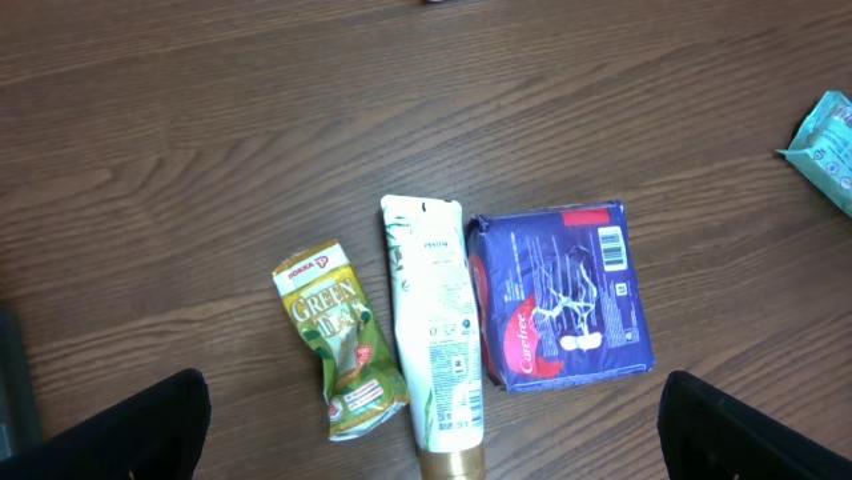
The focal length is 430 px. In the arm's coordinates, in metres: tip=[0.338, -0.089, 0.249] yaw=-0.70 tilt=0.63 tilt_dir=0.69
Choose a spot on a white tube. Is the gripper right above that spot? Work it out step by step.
White tube: pixel (435, 326)
Where the gripper would land: (386, 338)
Gap right in the image ≈ 0.036 m
Gap up in the image ≈ 0.008 m
Image right, in the arm's axes = (cos(yaw), sin(yaw)) = (cos(-0.70), sin(-0.70)) = (0.765, -0.644)
Image up, in the arm's axes = (-sin(yaw), cos(yaw)) = (0.644, 0.765)
Move = gap right × image right + gap up × image up = 0.036 × (0.765, -0.644) + 0.008 × (0.644, 0.765) = (0.033, -0.017) m
Target = tip + move = (0.338, -0.089) + (0.033, -0.017) = (0.371, -0.106) m
Length of the move = √(0.033² + (-0.017)²) = 0.037 m
Lined up (within 0.02 m)? 0.037 ≥ 0.02, so no
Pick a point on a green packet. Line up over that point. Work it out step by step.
Green packet: pixel (365, 392)
Where the gripper would land: (386, 338)
Gap right in the image ≈ -0.014 m
Gap up in the image ≈ -0.034 m
Image right, in the arm's axes = (cos(yaw), sin(yaw)) = (cos(-0.70), sin(-0.70)) = (0.765, -0.644)
Image up, in the arm's axes = (-sin(yaw), cos(yaw)) = (0.644, 0.765)
Move = gap right × image right + gap up × image up = -0.014 × (0.765, -0.644) + (-0.034) × (0.644, 0.765) = (-0.033, -0.017) m
Target = tip + move = (0.338, -0.089) + (-0.033, -0.017) = (0.305, -0.106) m
Length of the move = √((-0.033)² + (-0.017)²) = 0.037 m
Lined up before the move (within 0.02 m)? 0.037 ≥ 0.02, so no
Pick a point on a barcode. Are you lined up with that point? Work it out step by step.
Barcode: pixel (614, 252)
Where the gripper would land: (386, 338)
Gap right in the image ≈ 0.166 m
Gap up in the image ≈ 0.062 m
Image right, in the arm's axes = (cos(yaw), sin(yaw)) = (cos(-0.70), sin(-0.70)) = (0.765, -0.644)
Image up, in the arm's axes = (-sin(yaw), cos(yaw)) = (0.644, 0.765)
Move = gap right × image right + gap up × image up = 0.166 × (0.765, -0.644) + 0.062 × (0.644, 0.765) = (0.167, -0.059) m
Target = tip + move = (0.338, -0.089) + (0.167, -0.059) = (0.505, -0.148) m
Length of the move = √(0.167² + (-0.059)²) = 0.177 m
Lined up (within 0.02 m)? 0.177 ≥ 0.02, so no
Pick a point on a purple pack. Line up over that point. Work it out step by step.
Purple pack: pixel (566, 338)
Where the gripper would land: (386, 338)
Gap right in the image ≈ 0.125 m
Gap up in the image ≈ 0.001 m
Image right, in the arm's axes = (cos(yaw), sin(yaw)) = (cos(-0.70), sin(-0.70)) = (0.765, -0.644)
Image up, in the arm's axes = (-sin(yaw), cos(yaw)) = (0.644, 0.765)
Move = gap right × image right + gap up × image up = 0.125 × (0.765, -0.644) + 0.001 × (0.644, 0.765) = (0.096, -0.080) m
Target = tip + move = (0.338, -0.089) + (0.096, -0.080) = (0.434, -0.169) m
Length of the move = √(0.096² + (-0.080)²) = 0.125 m
Lined up before the move (within 0.02 m)? 0.125 ≥ 0.02, so no
